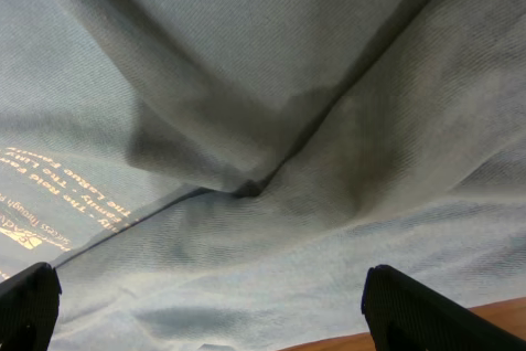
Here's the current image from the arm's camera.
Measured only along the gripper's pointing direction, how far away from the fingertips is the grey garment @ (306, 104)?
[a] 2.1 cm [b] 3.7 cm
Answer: b
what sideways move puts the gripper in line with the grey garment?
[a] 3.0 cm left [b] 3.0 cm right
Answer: b
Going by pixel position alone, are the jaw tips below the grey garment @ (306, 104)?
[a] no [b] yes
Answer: b
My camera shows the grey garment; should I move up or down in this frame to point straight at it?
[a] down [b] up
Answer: b
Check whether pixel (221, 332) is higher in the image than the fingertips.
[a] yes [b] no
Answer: b
